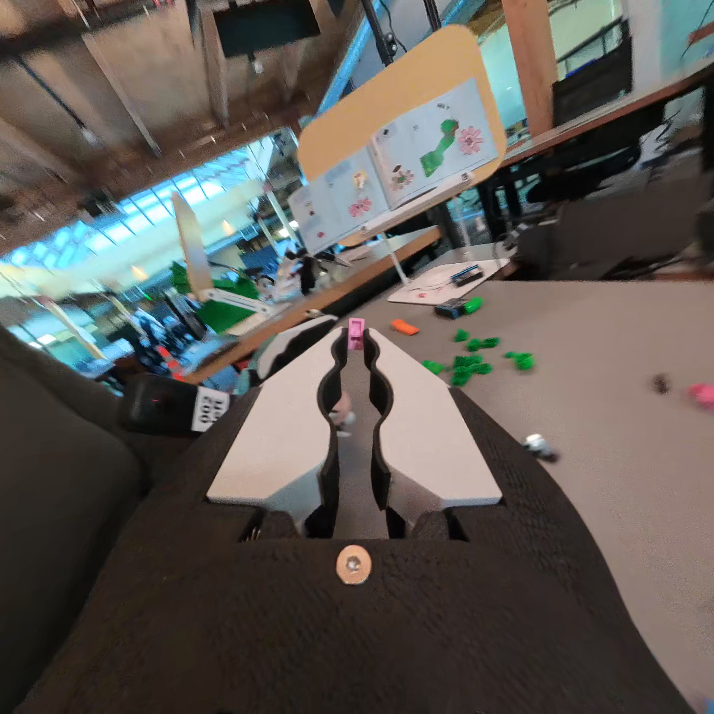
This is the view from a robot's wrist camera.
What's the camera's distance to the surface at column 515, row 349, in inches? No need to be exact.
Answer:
Around 13 inches.
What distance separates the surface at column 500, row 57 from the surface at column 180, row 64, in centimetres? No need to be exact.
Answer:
Around 413 centimetres.
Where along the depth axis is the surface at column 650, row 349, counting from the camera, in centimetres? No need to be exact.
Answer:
Around 24 centimetres.
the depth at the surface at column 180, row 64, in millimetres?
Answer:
Around 3814 millimetres.
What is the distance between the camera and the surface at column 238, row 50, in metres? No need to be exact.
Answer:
Around 0.65 metres.
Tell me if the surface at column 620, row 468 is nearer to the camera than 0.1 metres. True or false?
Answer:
False.
